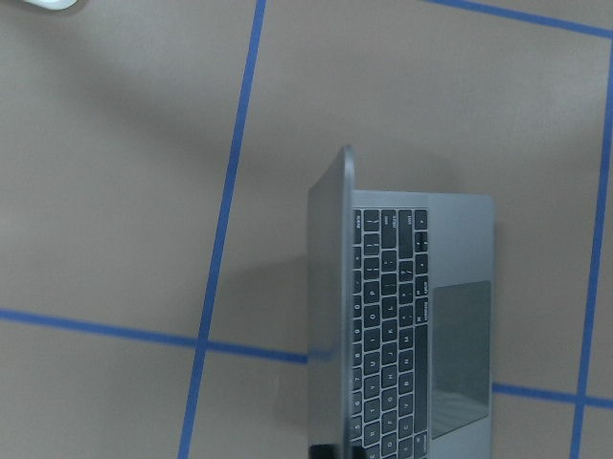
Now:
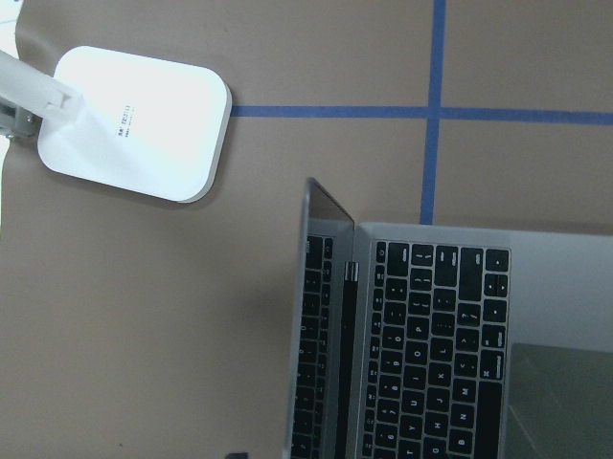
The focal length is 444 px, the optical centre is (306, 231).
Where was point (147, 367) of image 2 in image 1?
[3, 144]
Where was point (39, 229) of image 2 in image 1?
out of view
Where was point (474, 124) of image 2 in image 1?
out of view
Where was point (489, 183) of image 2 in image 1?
[301, 24]
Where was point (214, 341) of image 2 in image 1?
[69, 125]
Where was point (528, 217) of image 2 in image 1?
[325, 51]
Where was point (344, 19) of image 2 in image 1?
out of view
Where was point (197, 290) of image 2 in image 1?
[58, 82]
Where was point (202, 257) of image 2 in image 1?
[65, 56]
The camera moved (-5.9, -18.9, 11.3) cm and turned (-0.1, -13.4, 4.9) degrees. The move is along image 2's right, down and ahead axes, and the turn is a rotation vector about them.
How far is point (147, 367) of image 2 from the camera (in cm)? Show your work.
Same point in image 1: (3, 144)
Lens distortion: small
Without the rotation = (3, 144) rotated by (0.1, 13.4, -4.9) degrees = (131, 172)
Disparity in y = 172 - 367 = -195 px
Pixels from centre = 172 - 231 = -59 px
Depth = (focal length × move down - pixels from centre × move ahead) / disparity = (444 × (-18.9) - (-59) × 11.3) / (-195) = (-8391.6 - (-666.7)) / (-195) = -7724.9 / (-195) = 39.6 cm
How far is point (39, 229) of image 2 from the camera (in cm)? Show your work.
Same point in image 1: out of view, so can't triangulate
Depth ≈ 42.1 cm
